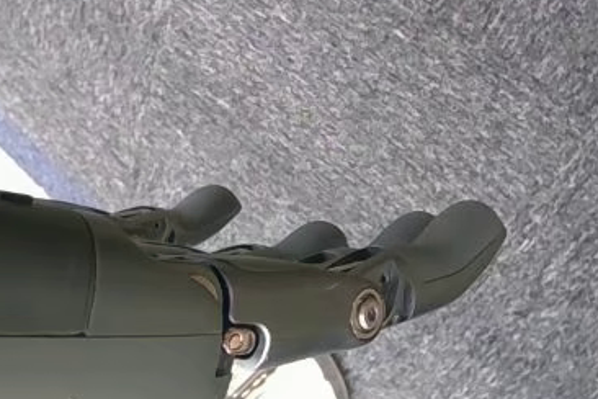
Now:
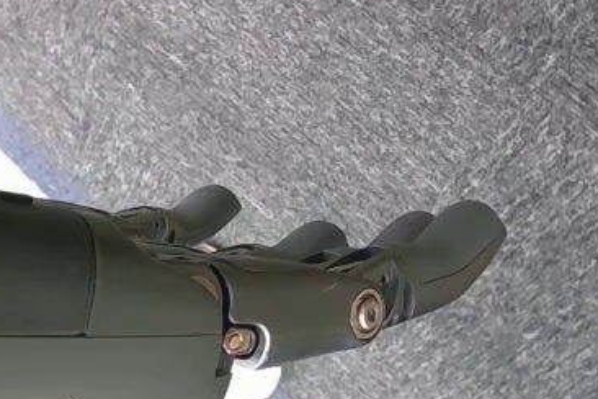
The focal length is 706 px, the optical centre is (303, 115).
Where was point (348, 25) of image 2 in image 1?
[398, 61]
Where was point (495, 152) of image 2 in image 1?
[557, 186]
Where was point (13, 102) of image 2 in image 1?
[65, 152]
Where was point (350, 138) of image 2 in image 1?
[404, 177]
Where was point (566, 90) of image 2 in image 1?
out of view
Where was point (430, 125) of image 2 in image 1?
[487, 160]
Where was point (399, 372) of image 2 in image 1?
out of view
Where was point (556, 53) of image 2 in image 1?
out of view
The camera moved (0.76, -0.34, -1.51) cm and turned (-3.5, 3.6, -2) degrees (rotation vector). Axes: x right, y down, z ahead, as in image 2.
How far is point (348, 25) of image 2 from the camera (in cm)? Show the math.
Match in image 1: (398, 61)
Lens distortion: small
Without the rotation = (398, 61) rotated by (3.5, -3.6, 2) degrees = (356, 20)
Parallax in x = 356 − 348 = 8 px, too small to triangulate
Estimated depth ≈ 82.9 cm
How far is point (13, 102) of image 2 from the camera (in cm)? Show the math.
Match in image 1: (65, 152)
Lens distortion: small
Without the rotation = (65, 152) rotated by (3.5, -3.6, 2) degrees = (14, 100)
Parallax in y = 100 − 102 = -2 px, too small to triangulate
Estimated depth ≈ 128.5 cm
